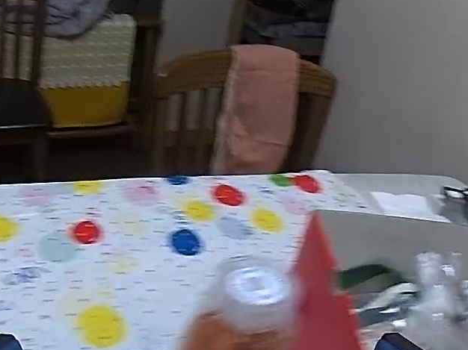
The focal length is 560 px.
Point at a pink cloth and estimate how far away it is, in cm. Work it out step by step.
Position in the image: (256, 125)
Opposite edges: (222, 106), (295, 117)
Size in pixels = sqrt((295 - 222)^2 + (117 - 106)^2) = 74 px
True size: about 16.6 cm
Distance = focal length * true size / size in pixels = 560 * 16.6 / 74 = 125.6 cm
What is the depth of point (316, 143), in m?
1.329
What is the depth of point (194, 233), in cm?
63.0
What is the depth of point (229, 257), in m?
0.604
